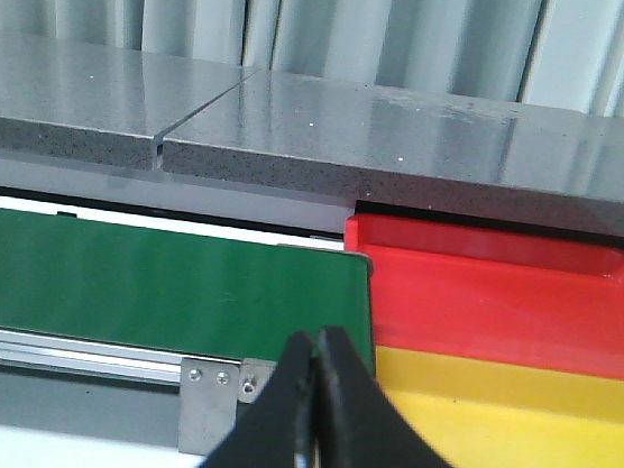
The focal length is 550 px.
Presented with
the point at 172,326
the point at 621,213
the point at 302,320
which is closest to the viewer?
the point at 172,326

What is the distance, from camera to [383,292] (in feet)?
1.750

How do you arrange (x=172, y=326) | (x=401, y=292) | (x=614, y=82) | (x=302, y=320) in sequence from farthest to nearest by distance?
(x=614, y=82) → (x=401, y=292) → (x=302, y=320) → (x=172, y=326)

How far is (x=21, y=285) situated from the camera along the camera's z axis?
0.354m

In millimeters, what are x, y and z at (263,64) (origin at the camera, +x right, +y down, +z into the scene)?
(-105, -364, 1182)

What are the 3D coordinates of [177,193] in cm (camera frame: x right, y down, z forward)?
(-15.4, -4.6, 63.5)

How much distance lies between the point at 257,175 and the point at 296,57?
26.31 inches

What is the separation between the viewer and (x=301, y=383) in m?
0.090

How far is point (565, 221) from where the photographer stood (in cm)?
59.0

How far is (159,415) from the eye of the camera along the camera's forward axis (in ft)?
1.180

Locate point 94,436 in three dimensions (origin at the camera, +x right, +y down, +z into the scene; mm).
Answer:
(-131, 122, 341)

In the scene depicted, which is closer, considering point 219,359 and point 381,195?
point 219,359

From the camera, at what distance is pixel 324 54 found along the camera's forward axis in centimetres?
122.2

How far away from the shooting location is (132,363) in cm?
31.6

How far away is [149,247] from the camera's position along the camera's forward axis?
0.419m

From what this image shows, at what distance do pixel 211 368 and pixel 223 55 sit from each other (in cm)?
98.6

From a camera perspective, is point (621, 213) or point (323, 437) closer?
point (323, 437)

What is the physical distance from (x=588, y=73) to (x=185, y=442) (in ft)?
3.657

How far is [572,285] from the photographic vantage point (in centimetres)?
59.2

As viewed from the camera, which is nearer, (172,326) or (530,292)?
(172,326)

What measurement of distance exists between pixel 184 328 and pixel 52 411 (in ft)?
0.347

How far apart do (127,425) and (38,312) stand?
89 millimetres

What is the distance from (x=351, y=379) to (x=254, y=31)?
45.98 inches
